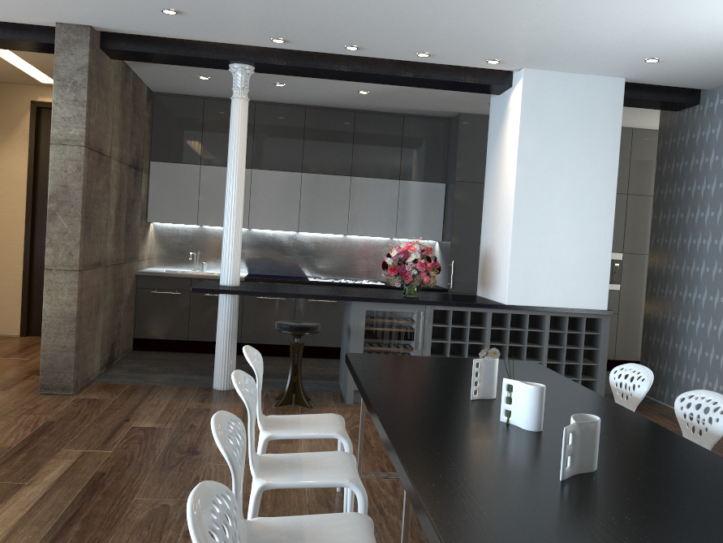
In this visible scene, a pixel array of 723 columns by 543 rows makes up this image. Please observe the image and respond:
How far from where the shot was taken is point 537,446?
2558 millimetres

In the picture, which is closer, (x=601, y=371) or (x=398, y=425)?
(x=398, y=425)

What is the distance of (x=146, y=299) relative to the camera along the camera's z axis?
819 cm

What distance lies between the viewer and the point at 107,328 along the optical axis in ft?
22.9

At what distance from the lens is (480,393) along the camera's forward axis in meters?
3.28

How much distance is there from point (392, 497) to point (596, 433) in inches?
77.4

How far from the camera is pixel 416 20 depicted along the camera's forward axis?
5.09m

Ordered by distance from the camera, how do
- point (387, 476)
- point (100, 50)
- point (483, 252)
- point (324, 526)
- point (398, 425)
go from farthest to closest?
point (483, 252) > point (100, 50) > point (387, 476) > point (398, 425) > point (324, 526)

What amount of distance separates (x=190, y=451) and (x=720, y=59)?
4870 millimetres

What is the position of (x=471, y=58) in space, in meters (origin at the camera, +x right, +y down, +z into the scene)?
(0.93, -1.78, 6.02)

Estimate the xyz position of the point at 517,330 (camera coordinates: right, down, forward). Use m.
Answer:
(1.44, 0.55, 6.63)

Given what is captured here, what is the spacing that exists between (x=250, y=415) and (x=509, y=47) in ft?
12.9

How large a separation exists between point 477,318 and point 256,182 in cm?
344

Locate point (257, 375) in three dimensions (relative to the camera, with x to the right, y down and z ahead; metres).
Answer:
(-0.51, 0.51, 3.54)

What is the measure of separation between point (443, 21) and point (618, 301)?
16.4ft

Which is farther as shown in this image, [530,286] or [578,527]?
[530,286]

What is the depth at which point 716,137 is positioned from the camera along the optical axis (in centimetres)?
640

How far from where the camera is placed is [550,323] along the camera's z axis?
6.71 meters

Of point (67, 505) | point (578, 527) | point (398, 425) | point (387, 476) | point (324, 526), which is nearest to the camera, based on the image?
point (578, 527)

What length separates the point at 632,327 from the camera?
8.81 meters

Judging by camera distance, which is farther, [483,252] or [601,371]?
[483,252]

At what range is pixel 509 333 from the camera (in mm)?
6670

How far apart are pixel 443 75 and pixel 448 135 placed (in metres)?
2.48
